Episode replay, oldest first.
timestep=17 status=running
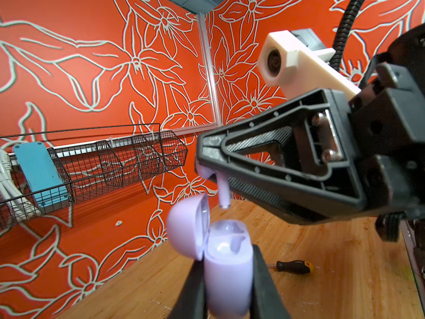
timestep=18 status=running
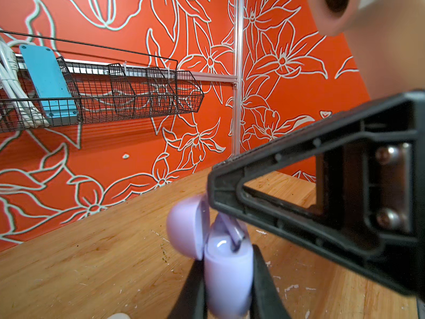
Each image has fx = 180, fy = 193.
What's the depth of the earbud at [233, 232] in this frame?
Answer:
Approximately 3.1 in.
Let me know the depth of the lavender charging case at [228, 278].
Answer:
Approximately 2.6 in.
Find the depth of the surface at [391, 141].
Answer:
Approximately 2.3 in.
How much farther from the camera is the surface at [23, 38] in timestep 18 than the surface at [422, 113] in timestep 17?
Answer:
13.7 in.
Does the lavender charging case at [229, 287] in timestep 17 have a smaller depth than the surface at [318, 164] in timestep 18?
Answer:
Yes.
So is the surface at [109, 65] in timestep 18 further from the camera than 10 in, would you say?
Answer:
Yes.
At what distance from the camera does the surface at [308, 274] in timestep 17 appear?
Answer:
Approximately 17.1 in.
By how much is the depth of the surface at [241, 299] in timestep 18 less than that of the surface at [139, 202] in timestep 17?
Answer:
25.1 in.
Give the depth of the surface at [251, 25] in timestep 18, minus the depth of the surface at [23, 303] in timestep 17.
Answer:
12.6 in.
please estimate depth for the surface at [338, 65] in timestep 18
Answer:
Approximately 23.9 in.
